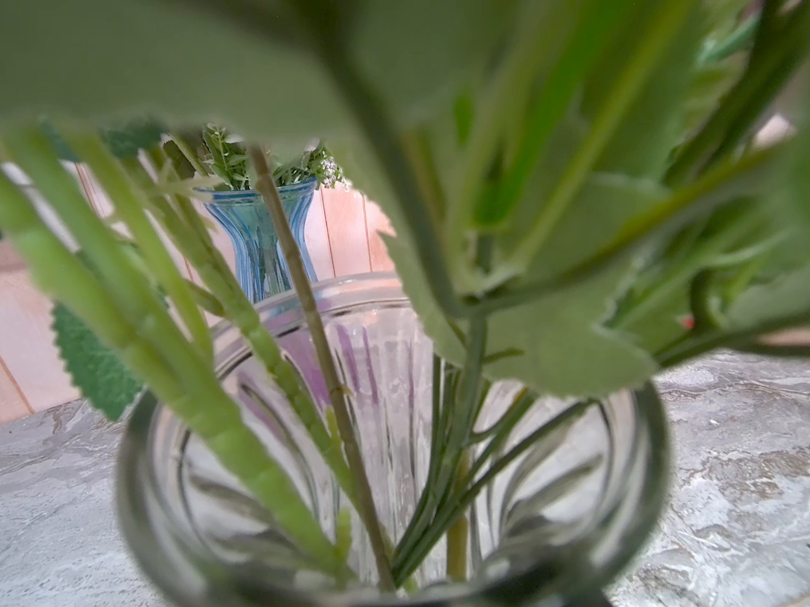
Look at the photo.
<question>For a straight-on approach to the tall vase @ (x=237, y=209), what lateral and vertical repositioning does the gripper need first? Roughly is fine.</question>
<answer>129mm to the left; 39mm up</answer>
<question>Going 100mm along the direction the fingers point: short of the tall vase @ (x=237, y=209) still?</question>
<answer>yes</answer>
